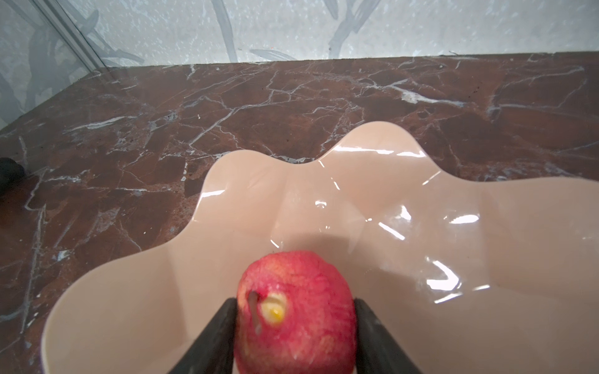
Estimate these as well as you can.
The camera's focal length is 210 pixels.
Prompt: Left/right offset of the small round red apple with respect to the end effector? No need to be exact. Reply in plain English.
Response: 3 millimeters to the right, more or less.

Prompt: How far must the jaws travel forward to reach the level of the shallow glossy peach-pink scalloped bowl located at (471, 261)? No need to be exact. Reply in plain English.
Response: 22 millimeters from the fingertips.

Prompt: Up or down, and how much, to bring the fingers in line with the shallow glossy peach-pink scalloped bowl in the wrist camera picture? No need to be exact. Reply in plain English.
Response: Shift 3 millimeters up to line up.

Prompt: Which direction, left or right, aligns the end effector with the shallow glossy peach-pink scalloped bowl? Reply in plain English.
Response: Confirmed: right.

